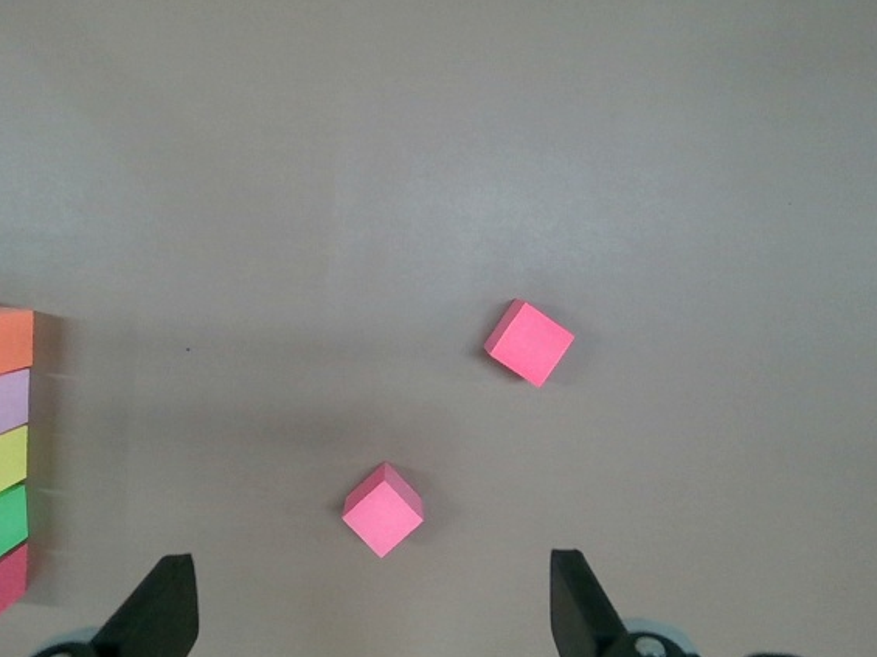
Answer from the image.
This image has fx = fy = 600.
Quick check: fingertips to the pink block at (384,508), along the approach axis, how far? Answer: 42 cm.
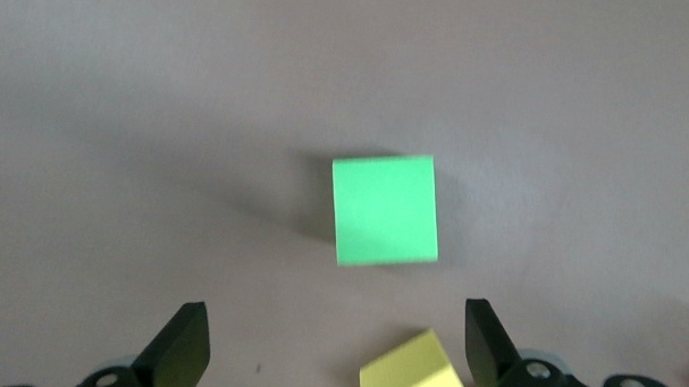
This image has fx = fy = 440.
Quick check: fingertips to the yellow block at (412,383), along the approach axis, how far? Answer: 9 cm.
